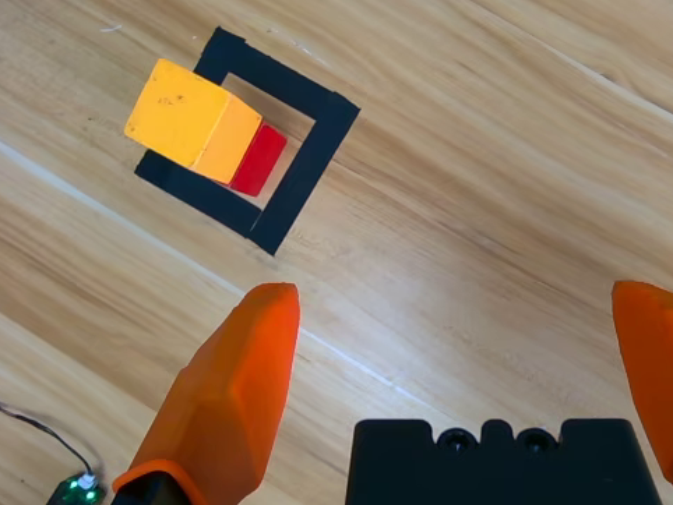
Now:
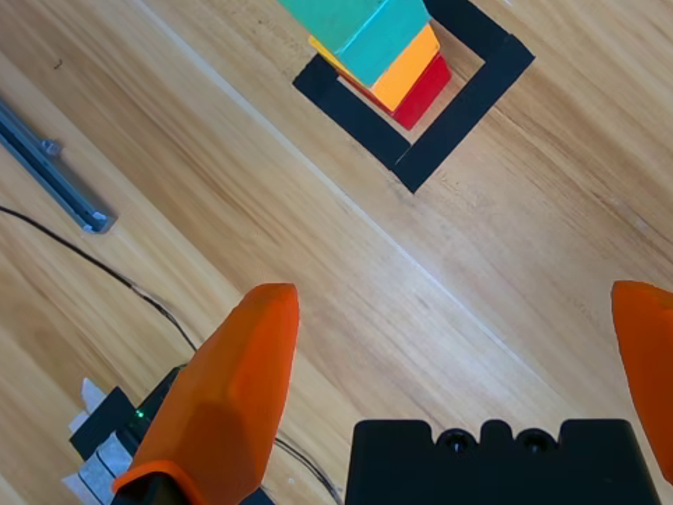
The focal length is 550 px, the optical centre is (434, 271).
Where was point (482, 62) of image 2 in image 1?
[313, 121]
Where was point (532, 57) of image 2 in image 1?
[358, 109]
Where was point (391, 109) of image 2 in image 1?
[226, 182]
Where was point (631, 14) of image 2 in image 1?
[437, 57]
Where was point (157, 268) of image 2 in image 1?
[25, 383]
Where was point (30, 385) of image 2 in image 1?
out of view
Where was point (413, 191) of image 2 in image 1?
[273, 254]
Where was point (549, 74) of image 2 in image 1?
[376, 122]
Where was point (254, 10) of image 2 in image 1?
[82, 109]
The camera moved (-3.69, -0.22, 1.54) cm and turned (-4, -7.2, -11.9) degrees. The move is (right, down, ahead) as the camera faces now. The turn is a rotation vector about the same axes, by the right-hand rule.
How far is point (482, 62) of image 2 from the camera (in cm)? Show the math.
Same point in image 1: (313, 121)
Lens distortion: small
Without the rotation = (313, 121) rotated by (4, 7.2, 11.9) degrees = (419, 67)
Parallax in x = 419 - 482 = -63 px
Pixels from centre = 419 - 434 = -15 px
Depth = (focal length × move right - pixels from centre × move ahead) / parallax = (550 × (-3.69) - (-15) × 1.54) / (-63) = (-2029.5 - (-23.1)) / (-63) = -2006.4 / (-63) = 31.8 cm
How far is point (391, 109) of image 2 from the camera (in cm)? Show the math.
Same point in image 1: (226, 182)
Lens distortion: small
Without the rotation = (226, 182) rotated by (4, 7.2, 11.9) degrees = (325, 113)
Parallax in x = 325 - 391 = -66 px
Pixels from centre = 325 - 434 = -109 px
Depth = (focal length × move right - pixels from centre × move ahead) / parallax = (550 × (-3.69) - (-109) × 1.54) / (-66) = (-2029.5 - (-167.86)) / (-66) = -1861.64 / (-66) = 28.2 cm
